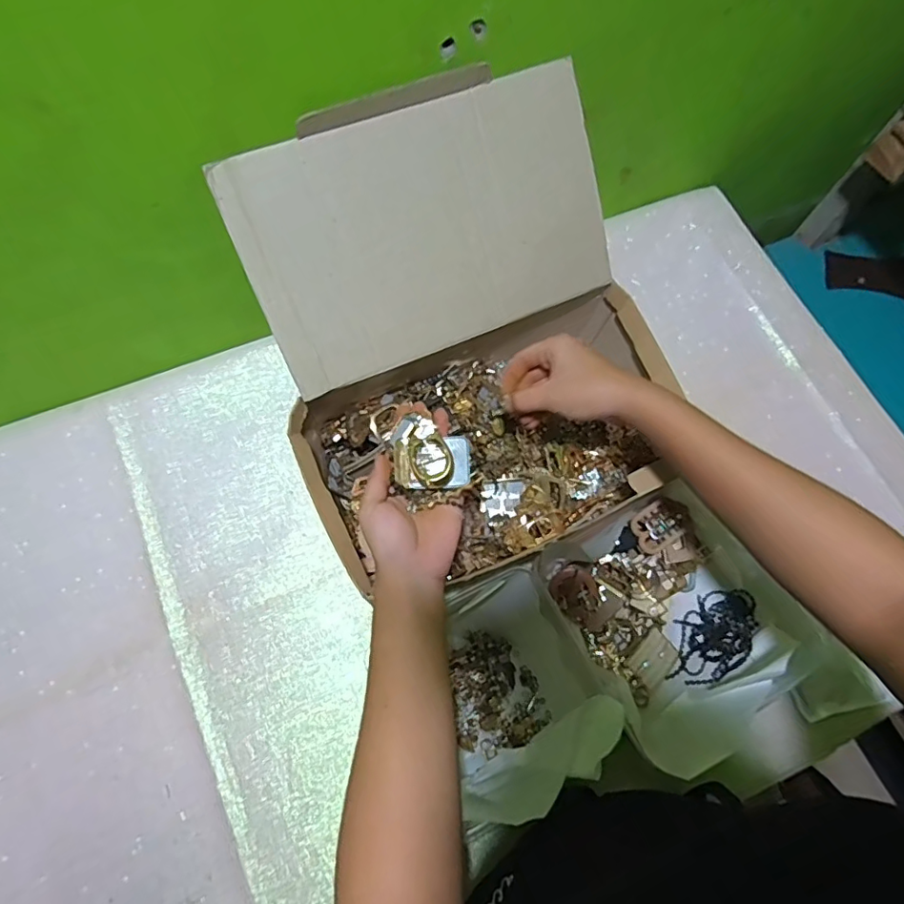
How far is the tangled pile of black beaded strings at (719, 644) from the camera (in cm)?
51.6
